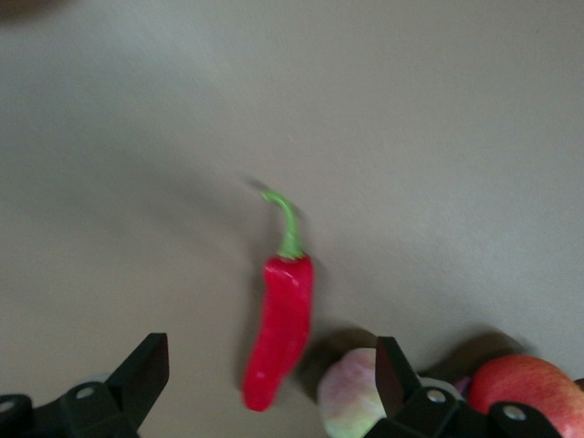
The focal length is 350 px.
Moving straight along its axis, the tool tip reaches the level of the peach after 2.5 in.
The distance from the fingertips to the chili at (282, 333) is 3.4 in.
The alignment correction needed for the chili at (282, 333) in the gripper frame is 0.1 in to the right and 0.9 in down.
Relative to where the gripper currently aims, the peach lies 1.9 in to the right and 2.5 in down.
